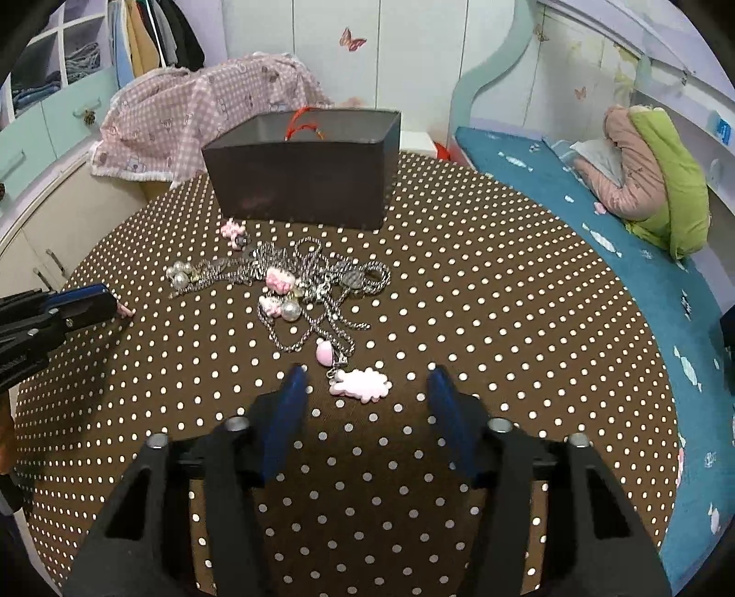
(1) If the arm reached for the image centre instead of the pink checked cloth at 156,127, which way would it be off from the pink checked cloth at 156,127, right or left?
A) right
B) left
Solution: A)
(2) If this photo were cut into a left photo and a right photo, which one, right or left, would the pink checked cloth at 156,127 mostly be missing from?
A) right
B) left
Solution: A)
